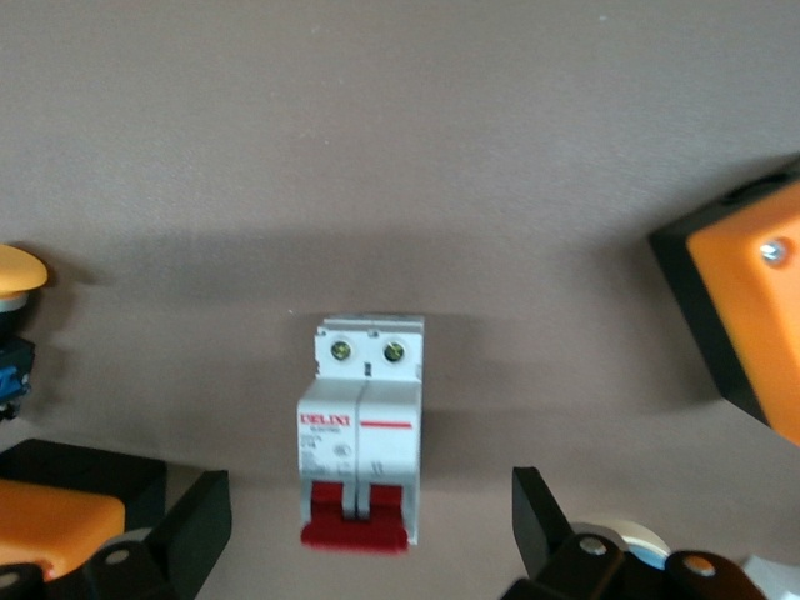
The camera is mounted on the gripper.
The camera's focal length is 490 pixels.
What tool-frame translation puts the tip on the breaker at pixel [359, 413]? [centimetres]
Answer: 0 cm to the left, 3 cm up and 2 cm back
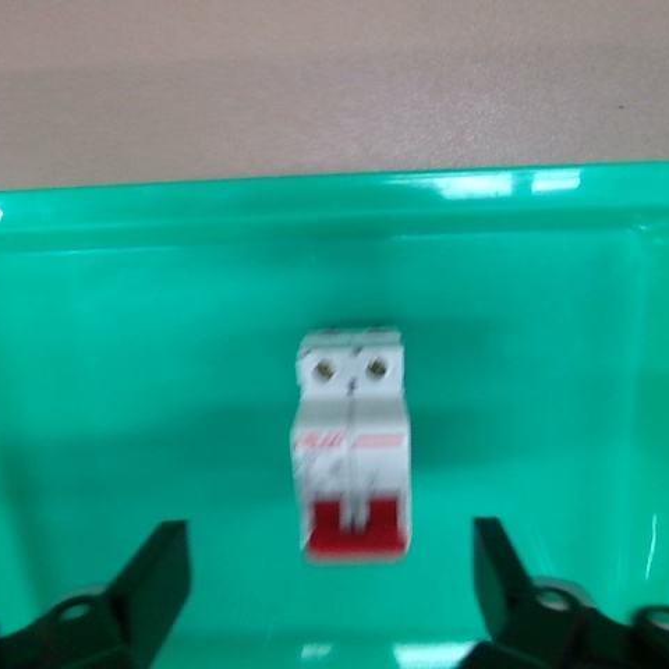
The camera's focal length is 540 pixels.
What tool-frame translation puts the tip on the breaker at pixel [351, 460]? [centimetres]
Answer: 1 cm to the right, 2 cm up and 1 cm forward
